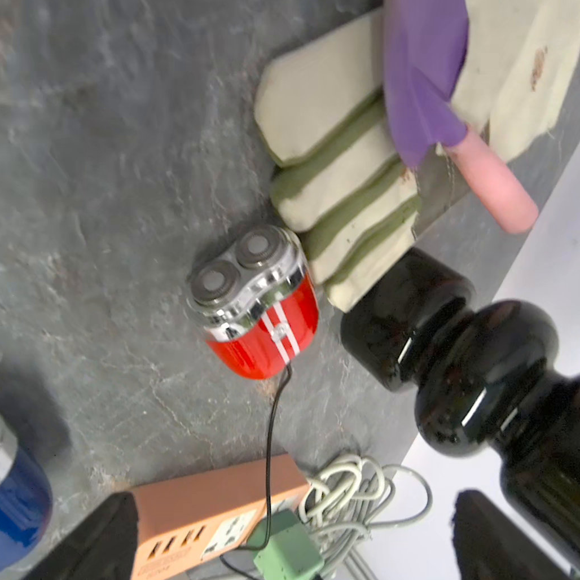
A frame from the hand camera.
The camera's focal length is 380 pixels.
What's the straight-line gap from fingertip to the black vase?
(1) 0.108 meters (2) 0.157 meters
(2) 0.157 meters
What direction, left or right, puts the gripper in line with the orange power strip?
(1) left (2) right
(1) left
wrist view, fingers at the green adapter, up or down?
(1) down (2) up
(1) down
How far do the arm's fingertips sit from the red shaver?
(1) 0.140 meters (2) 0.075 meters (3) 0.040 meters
(2) 0.075 meters
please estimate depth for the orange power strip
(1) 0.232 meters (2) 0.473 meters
(1) 0.232 meters
